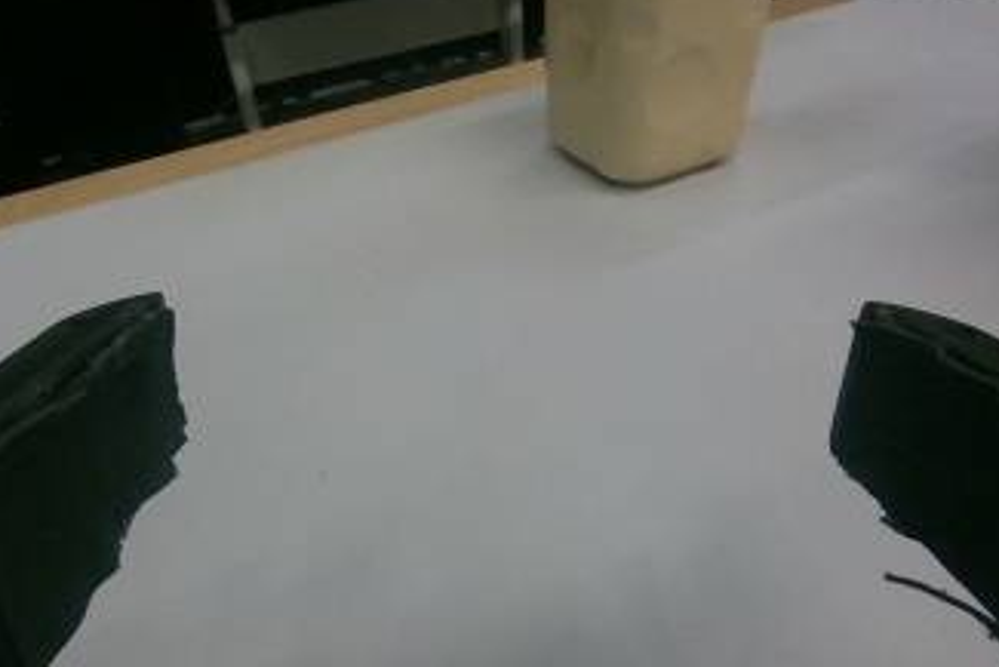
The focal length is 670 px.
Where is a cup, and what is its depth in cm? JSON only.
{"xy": [656, 4], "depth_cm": 27.5}
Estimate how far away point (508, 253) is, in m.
0.299
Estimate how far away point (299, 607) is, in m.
0.176
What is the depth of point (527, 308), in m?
0.266
